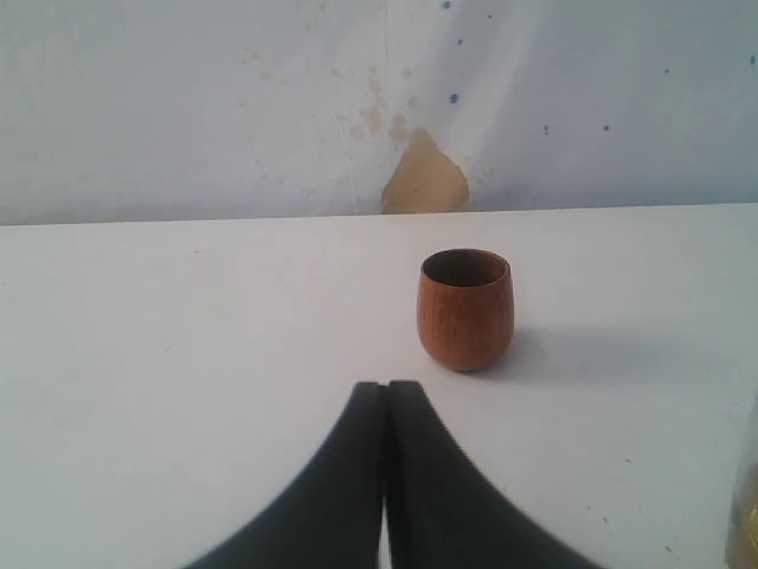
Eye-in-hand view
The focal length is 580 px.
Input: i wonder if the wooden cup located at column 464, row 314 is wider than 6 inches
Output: No.
